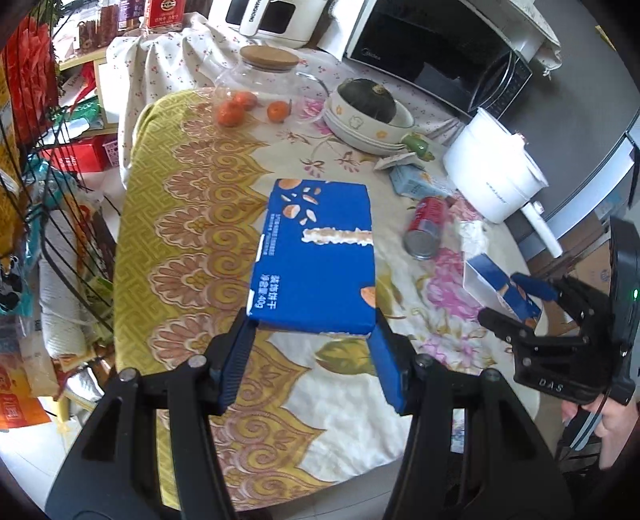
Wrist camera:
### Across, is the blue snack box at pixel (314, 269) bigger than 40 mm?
Yes.

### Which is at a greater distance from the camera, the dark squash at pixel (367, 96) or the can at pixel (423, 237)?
dark squash

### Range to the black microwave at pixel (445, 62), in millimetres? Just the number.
333

